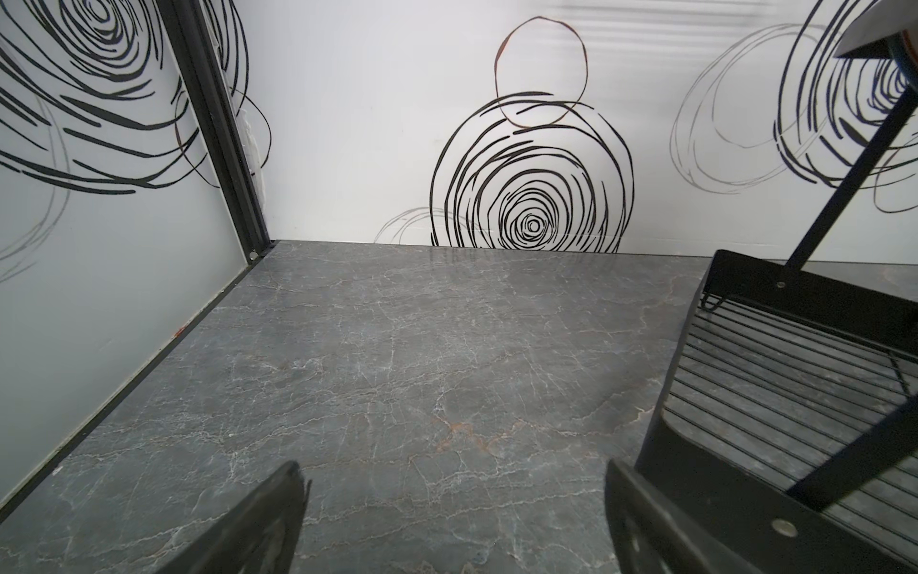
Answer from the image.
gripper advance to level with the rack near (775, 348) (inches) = 7.5
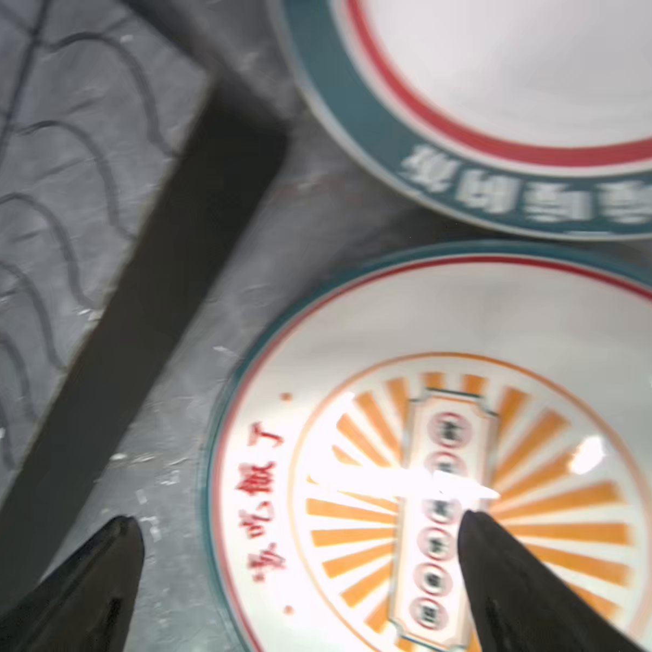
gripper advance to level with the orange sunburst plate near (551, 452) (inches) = 1.4
